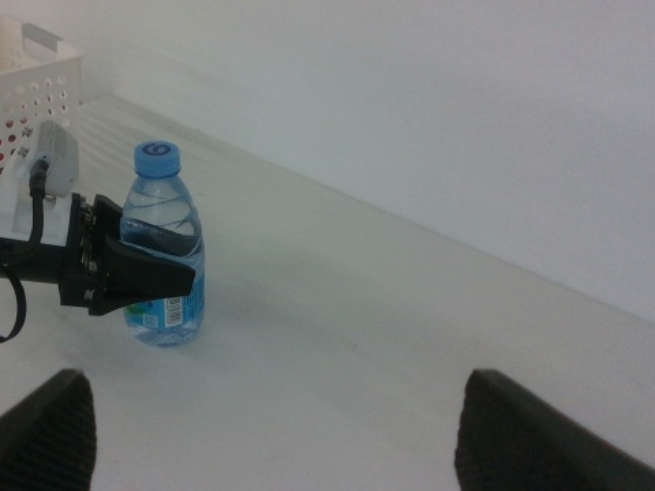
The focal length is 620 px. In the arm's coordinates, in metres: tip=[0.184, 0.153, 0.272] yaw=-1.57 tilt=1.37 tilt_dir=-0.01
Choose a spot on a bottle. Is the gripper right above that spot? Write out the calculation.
Bottle: pixel (164, 246)
Where the gripper would land: below the image
Error right in the image ≈ -0.059 m
Error up in the image ≈ 0.293 m
Image right, in the arm's axes = (cos(yaw), sin(yaw)) = (cos(-1.57), sin(-1.57)) = (0.001, -1.000)
Image up, in the arm's axes = (-sin(yaw), cos(yaw)) = (1.000, 0.001)
Move = error right × image right + error up × image up = -0.059 × (0.001, -1.000) + 0.293 × (1.000, 0.001) = (0.293, 0.059) m
New position = tip + move = (0.184, 0.153) + (0.293, 0.059) = (0.477, 0.212) m
Distance to move = √(0.293² + 0.059²) = 0.299 m
Lined up (within 0.02 m)? 0.299 ≥ 0.02, so no
